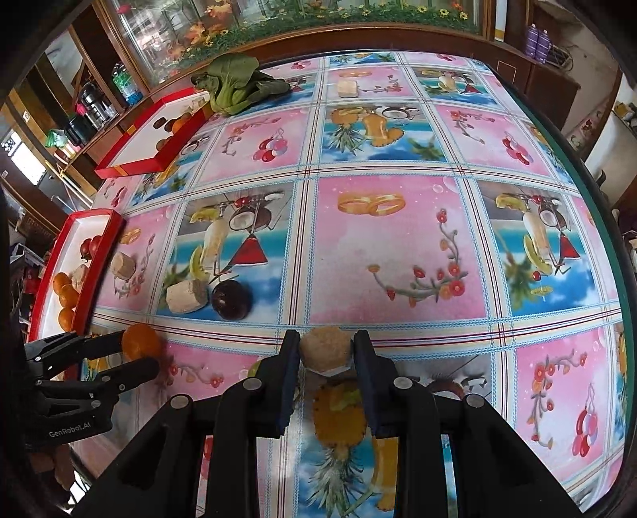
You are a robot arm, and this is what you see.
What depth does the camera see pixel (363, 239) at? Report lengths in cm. Somewhere near 17.8 centimeters.
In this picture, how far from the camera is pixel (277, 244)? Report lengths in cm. Estimated at 18.9 centimeters.
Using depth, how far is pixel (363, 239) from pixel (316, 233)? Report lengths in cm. They're about 3.7 centimeters apart.
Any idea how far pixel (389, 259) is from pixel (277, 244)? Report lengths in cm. That's roughly 8.6 centimeters.
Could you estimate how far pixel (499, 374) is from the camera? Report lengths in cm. About 12.2 centimeters from the camera.
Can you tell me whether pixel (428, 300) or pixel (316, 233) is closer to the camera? The nearer one is pixel (428, 300).
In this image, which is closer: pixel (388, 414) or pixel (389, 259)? Pixel (388, 414) sits closer.
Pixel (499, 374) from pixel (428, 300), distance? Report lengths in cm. It comes to 7.4 centimeters.
